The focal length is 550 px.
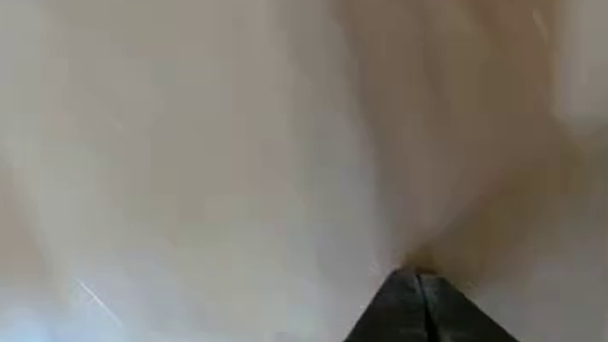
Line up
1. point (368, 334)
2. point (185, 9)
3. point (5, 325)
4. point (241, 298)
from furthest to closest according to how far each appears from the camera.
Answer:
point (5, 325) → point (241, 298) → point (185, 9) → point (368, 334)

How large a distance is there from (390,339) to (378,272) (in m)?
0.035

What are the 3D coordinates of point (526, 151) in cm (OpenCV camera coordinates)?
(3.8, -0.3, 9.1)

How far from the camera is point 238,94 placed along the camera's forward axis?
0.104 meters

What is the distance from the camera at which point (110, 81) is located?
0.111 metres

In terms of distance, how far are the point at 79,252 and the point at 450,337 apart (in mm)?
90

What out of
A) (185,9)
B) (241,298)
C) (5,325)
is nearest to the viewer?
(185,9)

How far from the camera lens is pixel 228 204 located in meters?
0.114

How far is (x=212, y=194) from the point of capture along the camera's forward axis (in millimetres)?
114

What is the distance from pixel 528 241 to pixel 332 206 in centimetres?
3.7

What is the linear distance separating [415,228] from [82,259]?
77 mm

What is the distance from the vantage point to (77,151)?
120mm

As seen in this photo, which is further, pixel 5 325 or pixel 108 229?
pixel 5 325

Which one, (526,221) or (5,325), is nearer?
(526,221)

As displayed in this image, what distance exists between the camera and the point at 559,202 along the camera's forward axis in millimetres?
93

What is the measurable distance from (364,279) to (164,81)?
5.4 centimetres

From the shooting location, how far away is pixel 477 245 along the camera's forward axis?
0.101 meters

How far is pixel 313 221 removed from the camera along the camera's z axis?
0.109 metres

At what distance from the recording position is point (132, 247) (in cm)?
12.5

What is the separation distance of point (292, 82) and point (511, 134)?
39 millimetres

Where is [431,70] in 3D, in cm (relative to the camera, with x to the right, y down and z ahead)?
(2.1, -1.7, 9.2)

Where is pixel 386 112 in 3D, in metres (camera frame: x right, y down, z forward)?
(0.015, -0.010, 0.097)
